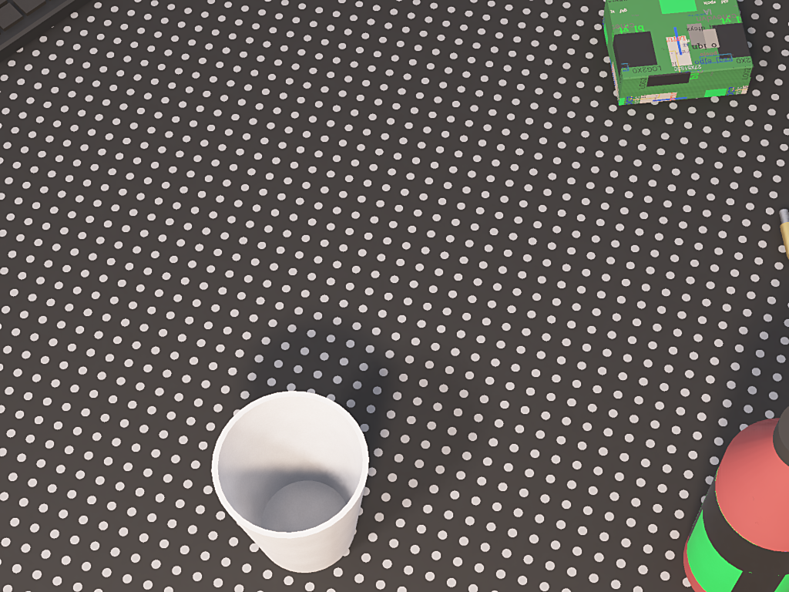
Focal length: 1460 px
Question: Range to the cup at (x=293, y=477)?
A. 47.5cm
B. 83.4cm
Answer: B.

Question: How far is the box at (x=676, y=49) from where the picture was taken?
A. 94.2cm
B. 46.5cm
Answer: A.

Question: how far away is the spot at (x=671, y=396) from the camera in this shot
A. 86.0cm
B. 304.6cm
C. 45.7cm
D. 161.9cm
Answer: A.

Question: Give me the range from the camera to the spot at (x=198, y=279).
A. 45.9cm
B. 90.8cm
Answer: B.

